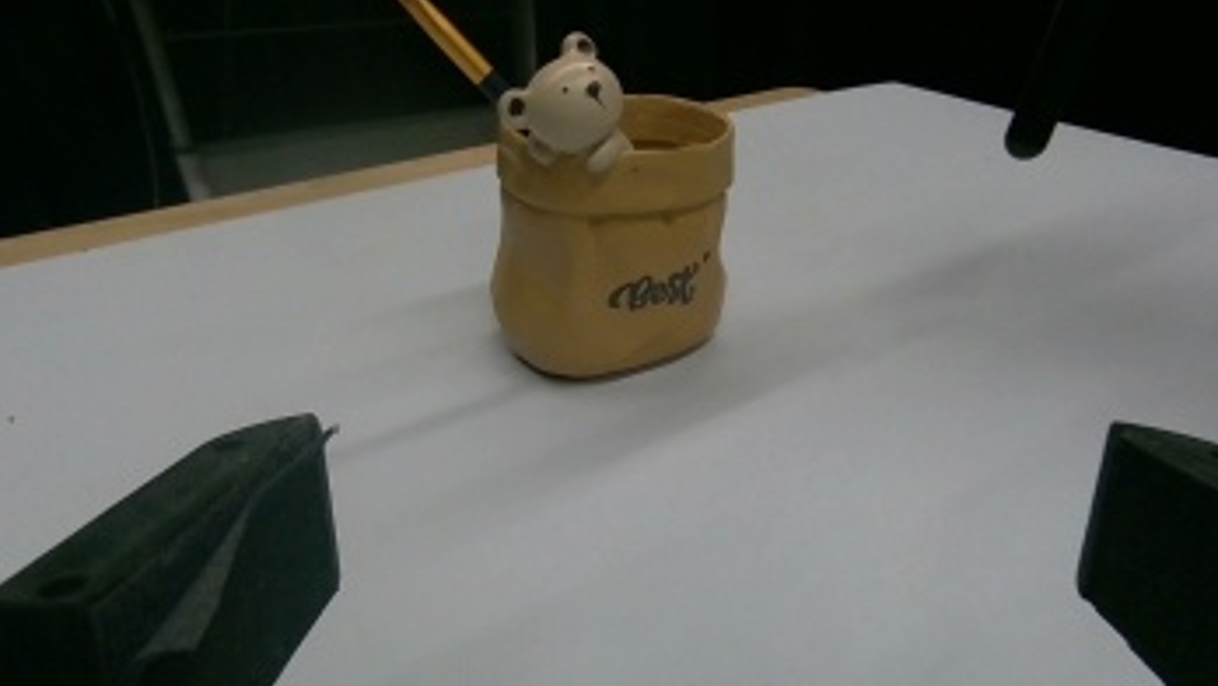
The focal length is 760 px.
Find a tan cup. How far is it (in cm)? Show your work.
Position in the image: (607, 281)
Opposite edges: (501, 230), (718, 241)
Apparent size = √((718 − 501)² + (241 − 230)²) = 217 px
True size ≈ 7.2 cm
Depth = focal length × true size ÷ apparent size = 760 × 7.2 ÷ 217 = 25.2 cm
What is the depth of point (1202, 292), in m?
0.323
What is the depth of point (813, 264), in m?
0.341
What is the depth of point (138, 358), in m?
0.272
